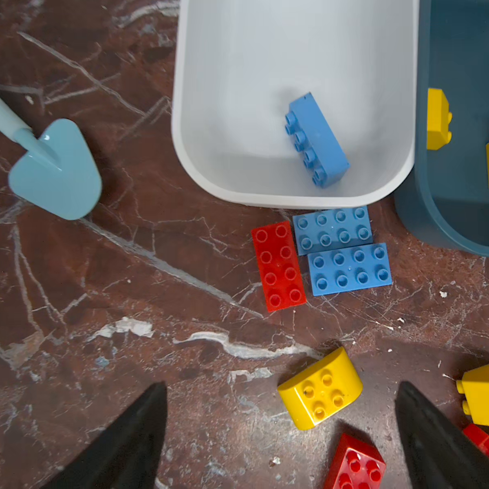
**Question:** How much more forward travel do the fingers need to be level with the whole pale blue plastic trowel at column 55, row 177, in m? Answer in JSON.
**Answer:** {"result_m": 0.176}

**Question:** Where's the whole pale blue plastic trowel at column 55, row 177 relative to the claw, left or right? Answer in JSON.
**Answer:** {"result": "left"}

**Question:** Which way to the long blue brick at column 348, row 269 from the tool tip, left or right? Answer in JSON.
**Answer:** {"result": "right"}

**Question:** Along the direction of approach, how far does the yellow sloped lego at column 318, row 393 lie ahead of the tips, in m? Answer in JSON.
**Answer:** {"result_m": 0.078}

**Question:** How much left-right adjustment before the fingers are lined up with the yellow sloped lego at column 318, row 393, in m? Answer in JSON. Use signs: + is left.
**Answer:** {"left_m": -0.031}

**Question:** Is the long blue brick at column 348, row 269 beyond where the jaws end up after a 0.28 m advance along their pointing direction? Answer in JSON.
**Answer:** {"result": false}

